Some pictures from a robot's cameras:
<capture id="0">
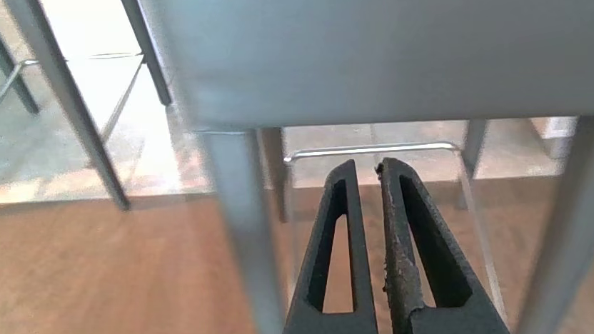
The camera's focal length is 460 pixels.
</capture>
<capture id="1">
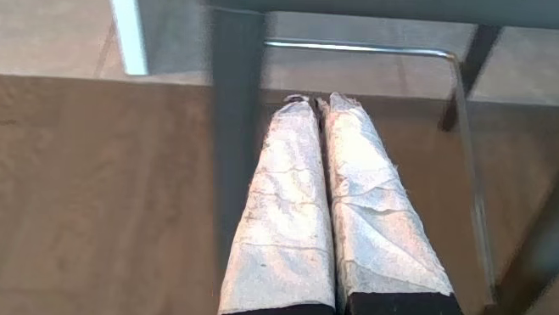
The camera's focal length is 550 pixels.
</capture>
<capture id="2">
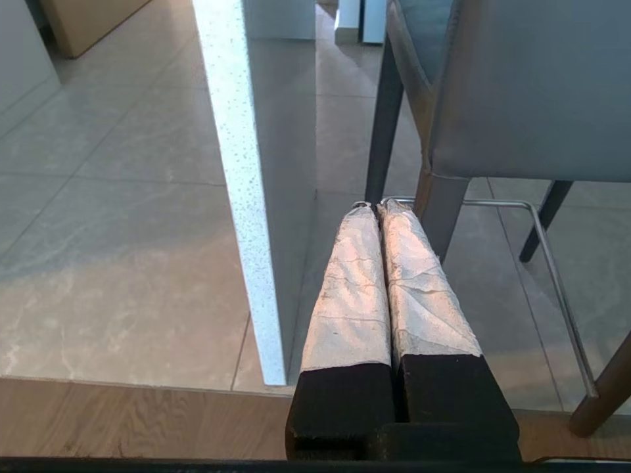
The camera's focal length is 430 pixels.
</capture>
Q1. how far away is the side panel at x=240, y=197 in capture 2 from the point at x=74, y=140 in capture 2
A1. 1153 mm

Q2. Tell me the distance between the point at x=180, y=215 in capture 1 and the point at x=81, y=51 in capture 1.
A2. 443 mm

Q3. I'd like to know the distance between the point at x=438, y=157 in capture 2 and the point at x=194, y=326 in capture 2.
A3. 659 mm

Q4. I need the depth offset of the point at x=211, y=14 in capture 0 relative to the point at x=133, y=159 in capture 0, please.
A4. -882 mm

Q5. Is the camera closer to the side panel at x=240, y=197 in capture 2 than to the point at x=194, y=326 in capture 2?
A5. yes

